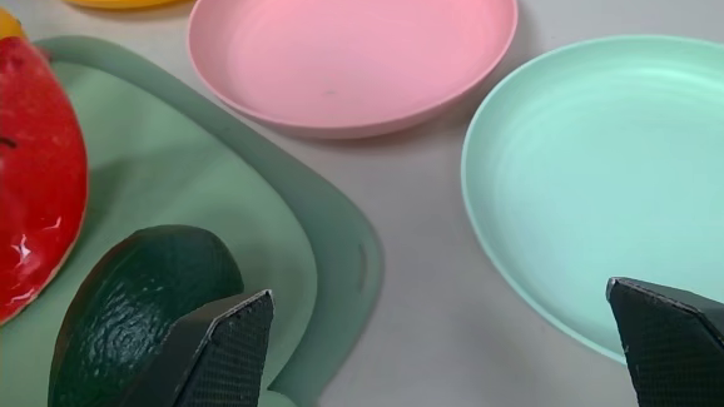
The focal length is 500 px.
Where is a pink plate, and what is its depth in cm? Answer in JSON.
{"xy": [330, 55], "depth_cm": 29.8}
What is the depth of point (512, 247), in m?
0.211
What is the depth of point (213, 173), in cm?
25.6
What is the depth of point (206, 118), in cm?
27.8
